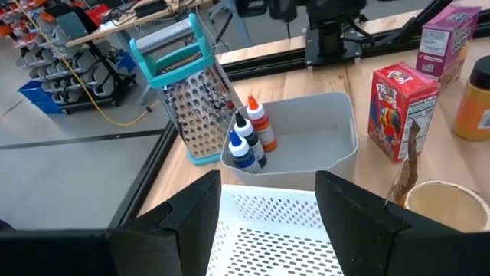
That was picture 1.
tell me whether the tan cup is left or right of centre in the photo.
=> right
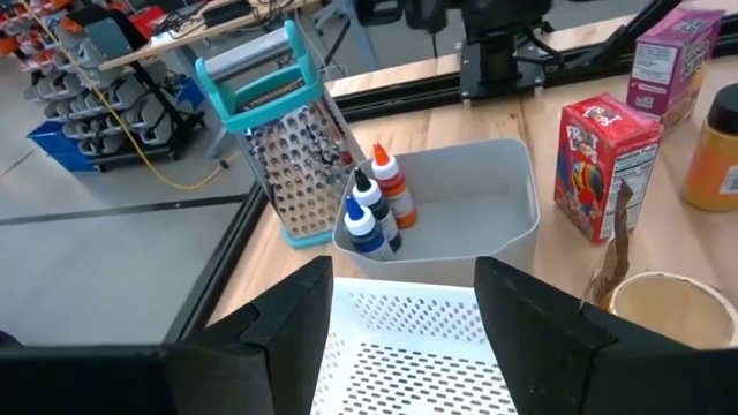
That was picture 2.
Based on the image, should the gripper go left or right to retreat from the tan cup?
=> left
